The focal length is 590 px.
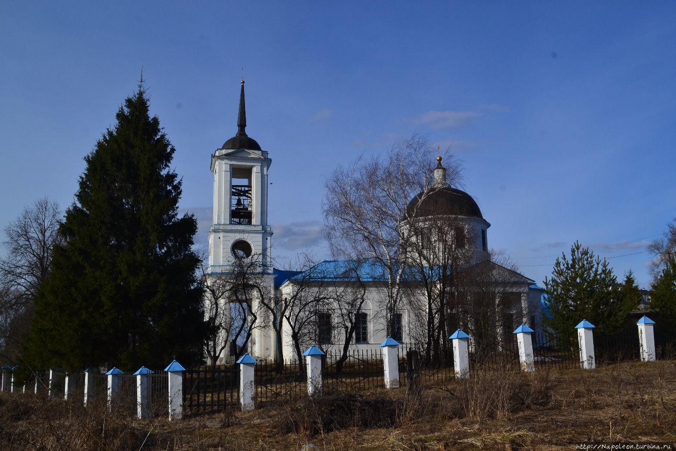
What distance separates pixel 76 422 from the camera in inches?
270

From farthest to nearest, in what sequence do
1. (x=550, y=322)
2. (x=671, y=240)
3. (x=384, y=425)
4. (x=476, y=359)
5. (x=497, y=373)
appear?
(x=671, y=240)
(x=550, y=322)
(x=476, y=359)
(x=497, y=373)
(x=384, y=425)

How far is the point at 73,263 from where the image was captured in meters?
15.8

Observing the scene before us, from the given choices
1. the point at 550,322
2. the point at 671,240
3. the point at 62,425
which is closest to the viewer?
the point at 62,425

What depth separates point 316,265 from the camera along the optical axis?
86.0ft

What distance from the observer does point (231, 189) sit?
95.0 ft

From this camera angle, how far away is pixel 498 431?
7266mm

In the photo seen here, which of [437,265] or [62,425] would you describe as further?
[437,265]

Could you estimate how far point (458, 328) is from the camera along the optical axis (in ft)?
68.4

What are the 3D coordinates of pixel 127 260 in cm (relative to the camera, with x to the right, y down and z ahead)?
(-560, 93, 1562)

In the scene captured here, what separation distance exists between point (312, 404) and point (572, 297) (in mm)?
12736

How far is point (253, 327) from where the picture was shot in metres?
25.1

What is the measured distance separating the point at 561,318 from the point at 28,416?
600 inches

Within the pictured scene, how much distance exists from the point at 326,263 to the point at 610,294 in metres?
16.6

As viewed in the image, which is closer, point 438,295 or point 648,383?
point 648,383

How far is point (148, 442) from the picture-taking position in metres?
7.77

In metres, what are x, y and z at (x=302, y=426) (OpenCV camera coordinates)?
(-0.49, 2.82, 8.24)

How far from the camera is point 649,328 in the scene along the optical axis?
1738cm

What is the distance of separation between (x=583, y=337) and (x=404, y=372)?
5.10 metres

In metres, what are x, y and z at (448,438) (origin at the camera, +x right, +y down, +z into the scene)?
(1.35, 2.60, 7.19)

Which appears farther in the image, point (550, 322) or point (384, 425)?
point (550, 322)

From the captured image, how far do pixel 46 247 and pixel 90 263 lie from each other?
517 inches

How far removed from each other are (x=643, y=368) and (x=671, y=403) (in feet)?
22.9
